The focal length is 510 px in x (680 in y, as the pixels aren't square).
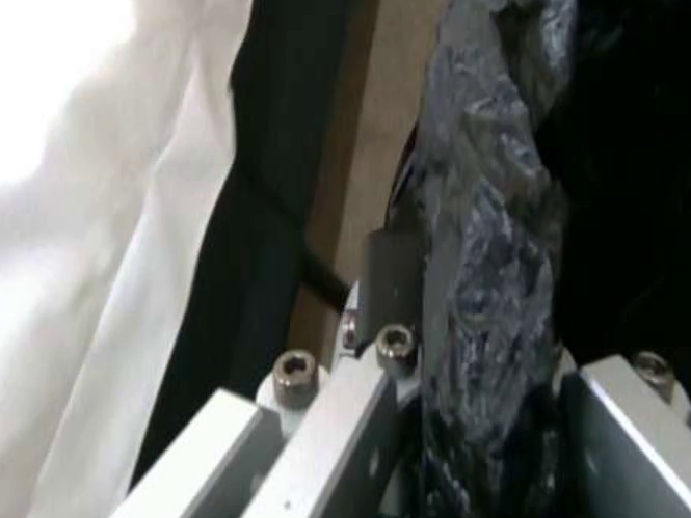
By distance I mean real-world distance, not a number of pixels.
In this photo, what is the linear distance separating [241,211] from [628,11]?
280 mm

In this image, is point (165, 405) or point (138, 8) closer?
point (138, 8)

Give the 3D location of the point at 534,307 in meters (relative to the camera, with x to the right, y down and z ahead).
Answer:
(0.032, 0.006, 0.084)

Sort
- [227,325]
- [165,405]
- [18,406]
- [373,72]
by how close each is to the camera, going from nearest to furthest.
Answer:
[18,406], [165,405], [227,325], [373,72]

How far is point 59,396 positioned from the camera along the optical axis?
0.688 ft

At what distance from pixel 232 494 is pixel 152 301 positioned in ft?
0.59

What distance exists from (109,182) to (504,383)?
0.19 metres

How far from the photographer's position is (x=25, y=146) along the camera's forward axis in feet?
0.63

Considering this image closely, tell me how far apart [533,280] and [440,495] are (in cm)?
3.2

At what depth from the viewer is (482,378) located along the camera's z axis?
0.268 feet

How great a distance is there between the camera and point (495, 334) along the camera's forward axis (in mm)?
83

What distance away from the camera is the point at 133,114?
22.9 centimetres

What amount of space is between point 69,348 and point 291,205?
0.756 ft

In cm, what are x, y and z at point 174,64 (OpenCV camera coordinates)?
(-8.3, -7.1, 25.0)

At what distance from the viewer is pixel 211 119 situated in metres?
0.28

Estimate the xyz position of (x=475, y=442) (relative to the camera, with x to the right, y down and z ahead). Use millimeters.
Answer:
(21, 22, 81)

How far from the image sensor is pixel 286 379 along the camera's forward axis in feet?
0.33

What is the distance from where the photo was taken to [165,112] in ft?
0.81

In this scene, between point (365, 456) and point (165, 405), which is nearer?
point (365, 456)

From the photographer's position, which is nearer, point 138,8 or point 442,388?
point 442,388

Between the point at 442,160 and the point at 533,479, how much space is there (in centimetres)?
4.7

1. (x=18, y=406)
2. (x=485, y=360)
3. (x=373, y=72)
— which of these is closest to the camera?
(x=485, y=360)

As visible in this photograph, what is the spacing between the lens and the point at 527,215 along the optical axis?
0.09m
